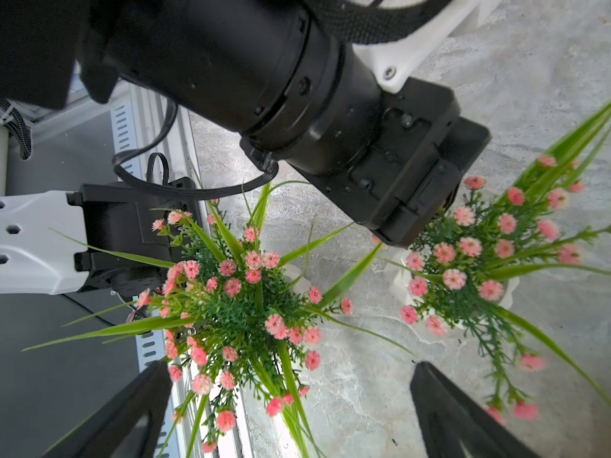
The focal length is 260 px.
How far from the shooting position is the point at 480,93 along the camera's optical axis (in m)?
0.291

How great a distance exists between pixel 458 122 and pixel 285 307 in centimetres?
12.2

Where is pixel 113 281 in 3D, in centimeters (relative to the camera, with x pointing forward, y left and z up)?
(20.6, 15.9, -4.1)

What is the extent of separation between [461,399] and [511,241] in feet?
0.289

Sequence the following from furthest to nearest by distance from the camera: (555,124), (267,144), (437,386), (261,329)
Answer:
1. (555,124)
2. (261,329)
3. (267,144)
4. (437,386)

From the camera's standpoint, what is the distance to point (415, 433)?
0.249 metres

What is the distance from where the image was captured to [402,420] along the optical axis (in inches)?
9.92

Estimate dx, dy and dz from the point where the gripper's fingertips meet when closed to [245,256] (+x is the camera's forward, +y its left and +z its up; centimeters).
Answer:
(5.6, 3.2, 3.5)

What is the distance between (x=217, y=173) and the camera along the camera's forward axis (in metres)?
0.322

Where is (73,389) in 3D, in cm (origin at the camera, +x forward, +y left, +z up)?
(30.8, 29.0, -18.7)

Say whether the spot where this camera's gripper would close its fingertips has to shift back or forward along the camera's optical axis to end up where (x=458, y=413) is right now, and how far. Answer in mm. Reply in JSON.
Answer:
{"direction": "back", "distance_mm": 19}

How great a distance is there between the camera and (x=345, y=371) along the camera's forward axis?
0.265 meters

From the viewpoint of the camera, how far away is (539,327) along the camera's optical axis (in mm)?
249

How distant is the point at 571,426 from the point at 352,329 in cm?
19.6

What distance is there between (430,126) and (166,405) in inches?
5.29

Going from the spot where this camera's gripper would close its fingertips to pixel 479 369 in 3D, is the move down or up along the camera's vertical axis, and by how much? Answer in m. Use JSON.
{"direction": "down", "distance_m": 0.073}

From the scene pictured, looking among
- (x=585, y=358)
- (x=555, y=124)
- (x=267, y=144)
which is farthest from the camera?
(x=555, y=124)

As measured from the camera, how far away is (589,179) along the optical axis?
0.263 meters

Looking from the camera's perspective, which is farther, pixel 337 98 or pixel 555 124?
pixel 555 124

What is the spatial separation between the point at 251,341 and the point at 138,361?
25.0 cm

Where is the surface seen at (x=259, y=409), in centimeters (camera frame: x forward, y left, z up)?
(27.3, 5.0, -18.0)

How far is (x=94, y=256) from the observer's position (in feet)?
0.613

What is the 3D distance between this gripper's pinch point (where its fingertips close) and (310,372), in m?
0.196

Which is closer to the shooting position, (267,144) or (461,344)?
(267,144)

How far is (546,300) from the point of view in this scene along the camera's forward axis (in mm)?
251

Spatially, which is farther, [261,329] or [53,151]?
[53,151]

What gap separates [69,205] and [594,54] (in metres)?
0.511
